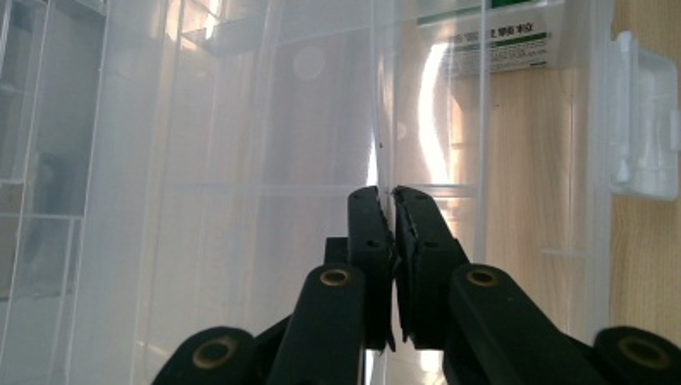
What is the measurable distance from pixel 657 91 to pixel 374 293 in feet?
0.594

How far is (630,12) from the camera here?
0.756 ft

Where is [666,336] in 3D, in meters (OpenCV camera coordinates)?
(0.184, 0.081, 0.204)

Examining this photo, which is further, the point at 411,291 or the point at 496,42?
the point at 496,42

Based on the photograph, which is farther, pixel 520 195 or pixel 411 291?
pixel 520 195

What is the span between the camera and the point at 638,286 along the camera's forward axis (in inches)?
8.34

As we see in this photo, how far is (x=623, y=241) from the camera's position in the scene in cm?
21.8

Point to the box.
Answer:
[241,189]

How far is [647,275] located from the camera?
21.1 cm

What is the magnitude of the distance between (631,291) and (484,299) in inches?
8.37

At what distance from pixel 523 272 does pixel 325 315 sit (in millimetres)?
219

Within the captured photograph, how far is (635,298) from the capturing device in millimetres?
212

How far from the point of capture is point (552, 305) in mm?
231

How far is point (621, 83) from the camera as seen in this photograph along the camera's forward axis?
14.9 cm

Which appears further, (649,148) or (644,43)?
(644,43)

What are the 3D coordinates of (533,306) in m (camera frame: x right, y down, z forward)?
(0.033, 0.020, 0.062)

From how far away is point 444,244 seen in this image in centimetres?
8.1

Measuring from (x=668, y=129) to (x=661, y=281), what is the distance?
0.092m
